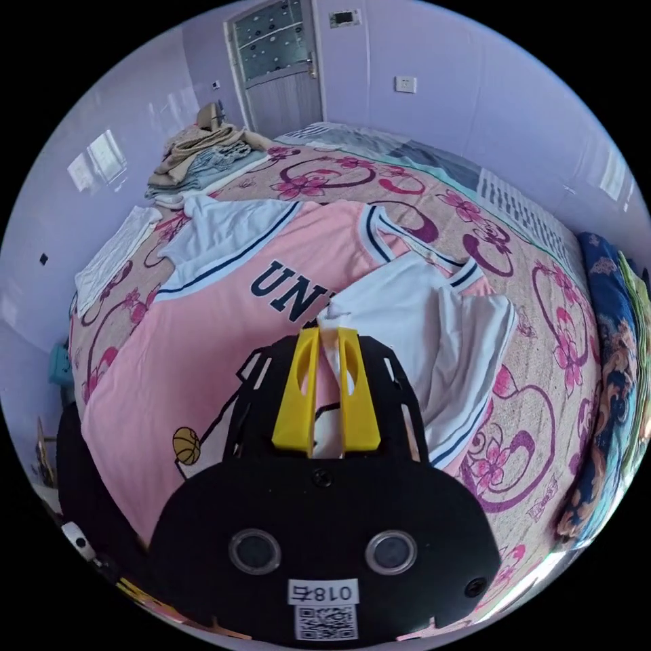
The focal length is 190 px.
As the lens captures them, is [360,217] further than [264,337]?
Yes

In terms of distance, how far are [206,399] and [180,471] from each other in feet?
0.383

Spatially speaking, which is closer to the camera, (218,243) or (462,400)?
(462,400)

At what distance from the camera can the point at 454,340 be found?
8.05 inches

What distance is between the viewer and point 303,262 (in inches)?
11.25

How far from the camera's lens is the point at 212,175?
38.3cm

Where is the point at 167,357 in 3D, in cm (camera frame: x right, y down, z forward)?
(-24.2, 3.8, 23.5)

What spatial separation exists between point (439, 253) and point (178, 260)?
50.3 cm

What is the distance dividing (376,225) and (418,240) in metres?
0.079

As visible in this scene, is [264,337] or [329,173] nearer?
[264,337]

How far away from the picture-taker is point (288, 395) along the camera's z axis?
0.076m

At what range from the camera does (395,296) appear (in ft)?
0.820

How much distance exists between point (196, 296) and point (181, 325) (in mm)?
55

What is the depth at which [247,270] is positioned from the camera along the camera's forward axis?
11.35 inches

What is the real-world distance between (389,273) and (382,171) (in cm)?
42.5

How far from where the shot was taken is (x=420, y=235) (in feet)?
0.988

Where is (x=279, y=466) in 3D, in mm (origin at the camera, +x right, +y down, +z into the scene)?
(-13, 39, 47)

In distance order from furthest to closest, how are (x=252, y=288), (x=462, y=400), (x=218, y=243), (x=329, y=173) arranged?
(x=329, y=173), (x=218, y=243), (x=252, y=288), (x=462, y=400)

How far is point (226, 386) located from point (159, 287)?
27.7cm

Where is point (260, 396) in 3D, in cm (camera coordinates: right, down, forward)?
(-2.7, 2.7, 7.5)

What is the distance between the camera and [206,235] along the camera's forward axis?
329 mm

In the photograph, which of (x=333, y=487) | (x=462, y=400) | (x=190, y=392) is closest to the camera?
(x=333, y=487)

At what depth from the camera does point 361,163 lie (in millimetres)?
460
